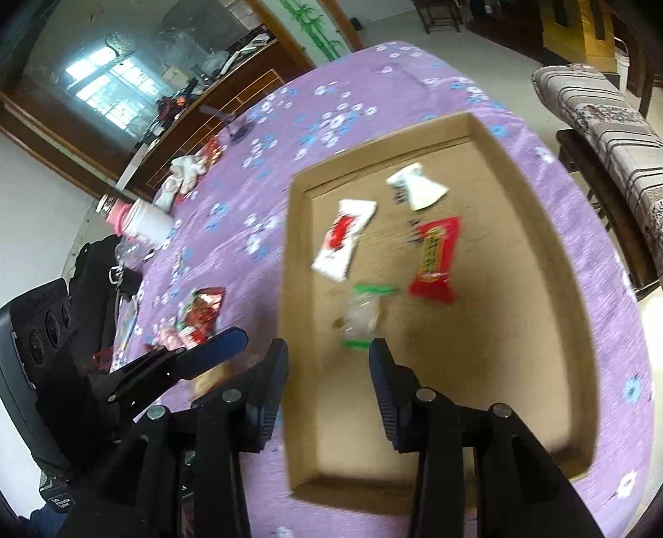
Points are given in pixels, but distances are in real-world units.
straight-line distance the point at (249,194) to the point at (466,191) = 309 mm
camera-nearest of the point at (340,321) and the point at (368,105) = the point at (340,321)
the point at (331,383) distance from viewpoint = 195 mm
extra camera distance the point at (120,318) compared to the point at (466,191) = 299 mm
